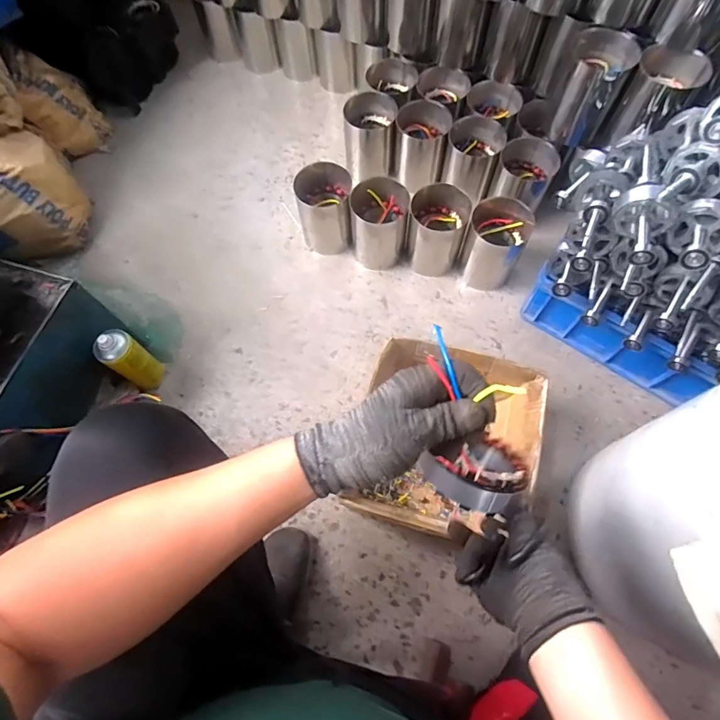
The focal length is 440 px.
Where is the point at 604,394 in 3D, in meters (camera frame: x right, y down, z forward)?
(0.491, 0.069, 0.892)

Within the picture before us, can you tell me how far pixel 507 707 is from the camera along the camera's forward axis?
2.063ft

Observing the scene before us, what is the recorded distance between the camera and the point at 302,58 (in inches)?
47.21

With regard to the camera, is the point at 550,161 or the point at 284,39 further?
the point at 284,39

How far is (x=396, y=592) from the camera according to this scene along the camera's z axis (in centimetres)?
76.8

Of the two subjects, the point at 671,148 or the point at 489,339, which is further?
the point at 489,339

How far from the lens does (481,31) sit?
0.961 m

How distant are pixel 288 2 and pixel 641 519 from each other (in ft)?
4.302

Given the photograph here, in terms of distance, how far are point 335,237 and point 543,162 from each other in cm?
47.1

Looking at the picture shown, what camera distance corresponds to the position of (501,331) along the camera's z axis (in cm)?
94.0

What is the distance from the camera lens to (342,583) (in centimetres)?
76.8

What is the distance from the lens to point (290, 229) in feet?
3.478

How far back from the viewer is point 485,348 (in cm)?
94.4

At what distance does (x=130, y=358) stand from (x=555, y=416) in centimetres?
80.6

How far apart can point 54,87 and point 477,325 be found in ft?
3.723

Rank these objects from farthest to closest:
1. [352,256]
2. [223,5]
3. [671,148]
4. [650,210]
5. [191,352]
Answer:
[223,5] → [352,256] → [191,352] → [671,148] → [650,210]

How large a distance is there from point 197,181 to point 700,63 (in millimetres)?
1064

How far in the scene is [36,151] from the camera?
0.943m

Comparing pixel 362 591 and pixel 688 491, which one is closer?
pixel 688 491

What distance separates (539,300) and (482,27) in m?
0.606

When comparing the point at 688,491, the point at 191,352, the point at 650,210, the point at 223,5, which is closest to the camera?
the point at 688,491

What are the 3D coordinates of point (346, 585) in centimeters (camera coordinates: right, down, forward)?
(-2.3, 39.0, 76.8)

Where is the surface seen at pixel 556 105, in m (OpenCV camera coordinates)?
(0.396, -0.512, 0.895)
